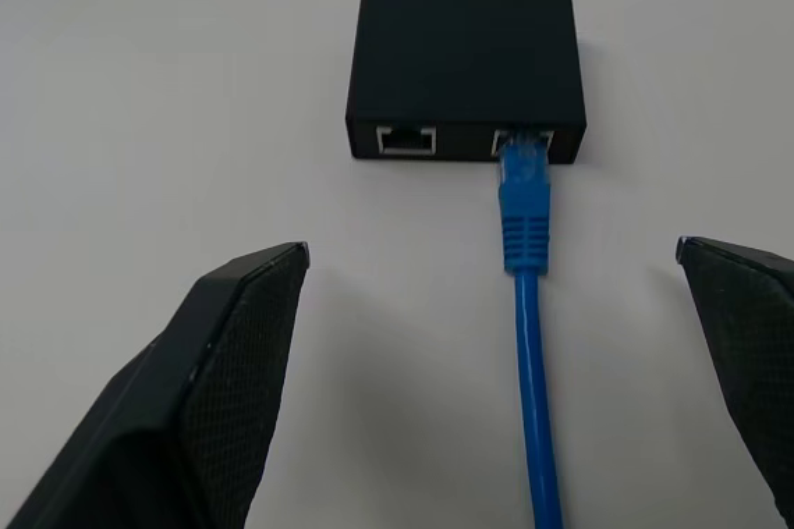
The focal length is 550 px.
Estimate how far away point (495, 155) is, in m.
0.138
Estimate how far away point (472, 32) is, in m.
0.138
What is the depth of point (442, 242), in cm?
13.0
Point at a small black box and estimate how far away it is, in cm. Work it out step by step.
Pixel: (463, 66)
Edge pixels: (352, 69), (579, 76)
Size in pixels = sqrt((579 - 352)^2 + (76 - 69)^2) = 227 px
Physical size ≈ 5.5 cm
Depth = focal length * physical size / size in pixels = 550 * 5.5 / 227 = 13.3 cm
